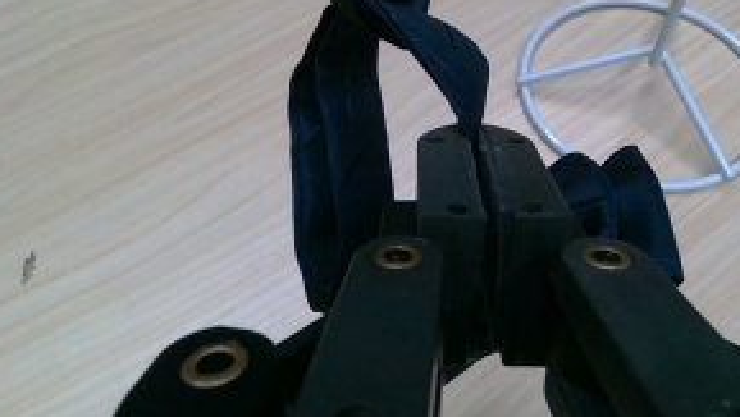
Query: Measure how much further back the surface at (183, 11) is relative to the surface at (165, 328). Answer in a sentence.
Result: Relative to the surface at (165, 328), the surface at (183, 11) is further back by 9.8 centimetres.
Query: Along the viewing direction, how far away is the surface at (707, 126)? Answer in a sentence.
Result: The surface at (707, 126) sits 25.8 centimetres from the camera.
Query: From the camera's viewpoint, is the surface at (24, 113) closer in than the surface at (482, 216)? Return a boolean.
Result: false
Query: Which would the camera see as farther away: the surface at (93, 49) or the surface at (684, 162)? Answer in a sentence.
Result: Ranking the surface at (93, 49) and the surface at (684, 162) by depth, the farther comes out as the surface at (93, 49).
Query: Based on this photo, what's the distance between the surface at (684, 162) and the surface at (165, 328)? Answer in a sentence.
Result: The real-world distance between the surface at (684, 162) and the surface at (165, 328) is approximately 26.4 centimetres.
